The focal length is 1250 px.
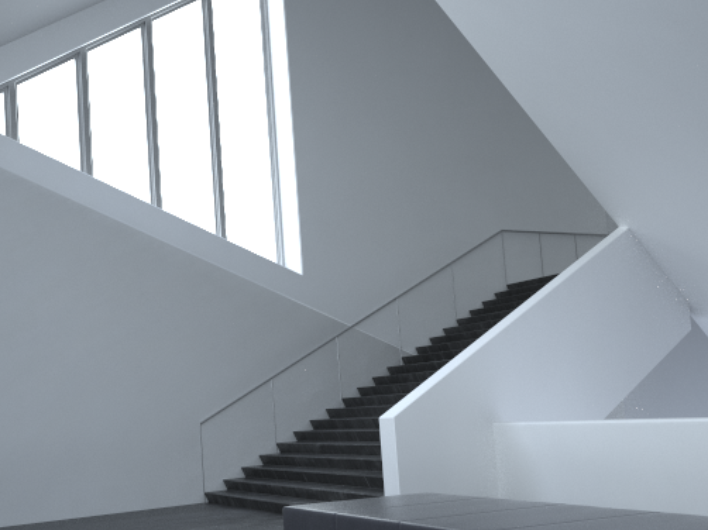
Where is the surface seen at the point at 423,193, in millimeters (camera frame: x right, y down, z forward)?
(1328, -1366, 24081)

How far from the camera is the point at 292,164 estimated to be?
72.7 feet

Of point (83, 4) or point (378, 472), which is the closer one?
point (378, 472)

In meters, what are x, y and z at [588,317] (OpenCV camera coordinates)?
(3.20, 0.72, 17.32)

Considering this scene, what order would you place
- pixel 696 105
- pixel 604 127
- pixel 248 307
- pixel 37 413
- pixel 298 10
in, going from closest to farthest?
pixel 696 105 < pixel 604 127 < pixel 37 413 < pixel 248 307 < pixel 298 10

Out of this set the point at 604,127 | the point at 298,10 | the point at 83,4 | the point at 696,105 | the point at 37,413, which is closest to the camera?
the point at 696,105

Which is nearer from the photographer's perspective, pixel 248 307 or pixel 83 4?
pixel 83 4

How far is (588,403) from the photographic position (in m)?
17.0

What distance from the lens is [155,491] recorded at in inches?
765

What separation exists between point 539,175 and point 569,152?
8.96 meters

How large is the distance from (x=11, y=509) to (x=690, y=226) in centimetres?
1028

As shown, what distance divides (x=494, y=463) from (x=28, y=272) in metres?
7.66

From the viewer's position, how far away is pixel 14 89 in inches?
758

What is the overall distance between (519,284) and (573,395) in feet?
26.9

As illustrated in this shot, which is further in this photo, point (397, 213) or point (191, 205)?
point (397, 213)

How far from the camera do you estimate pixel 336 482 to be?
17116 mm

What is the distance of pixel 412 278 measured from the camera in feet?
77.4

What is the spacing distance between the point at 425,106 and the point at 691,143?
398 inches

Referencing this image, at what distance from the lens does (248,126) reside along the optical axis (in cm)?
2231

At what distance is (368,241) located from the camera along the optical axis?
75.5 ft

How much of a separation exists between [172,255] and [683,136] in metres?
8.76

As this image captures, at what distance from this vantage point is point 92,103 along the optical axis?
20.3 metres

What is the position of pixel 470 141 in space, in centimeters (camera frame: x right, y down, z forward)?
(231, -246, 2512)
